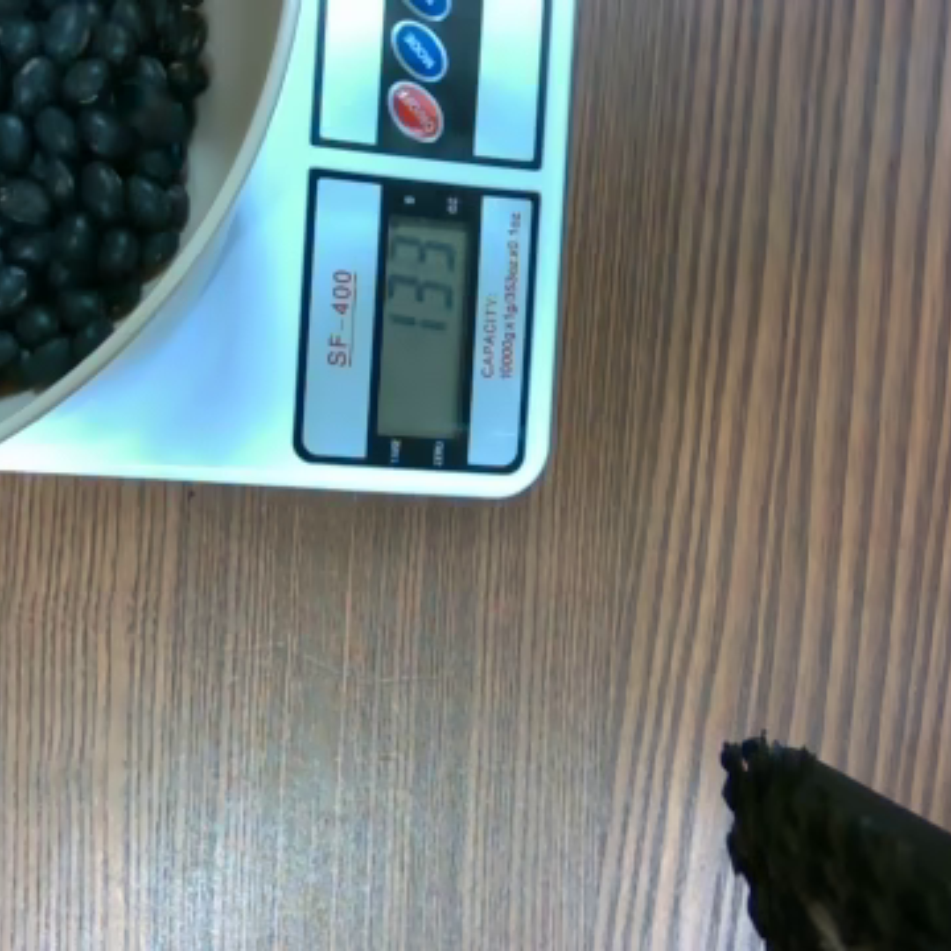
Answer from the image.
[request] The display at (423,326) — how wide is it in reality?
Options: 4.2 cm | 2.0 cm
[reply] 2.0 cm
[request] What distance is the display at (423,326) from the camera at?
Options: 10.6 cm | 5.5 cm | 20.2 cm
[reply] 20.2 cm
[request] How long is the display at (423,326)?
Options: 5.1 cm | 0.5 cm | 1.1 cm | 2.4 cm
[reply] 5.1 cm
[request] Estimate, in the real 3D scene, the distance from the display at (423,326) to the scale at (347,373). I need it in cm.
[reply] 2.1 cm.
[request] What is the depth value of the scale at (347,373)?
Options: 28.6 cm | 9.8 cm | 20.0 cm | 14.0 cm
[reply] 20.0 cm
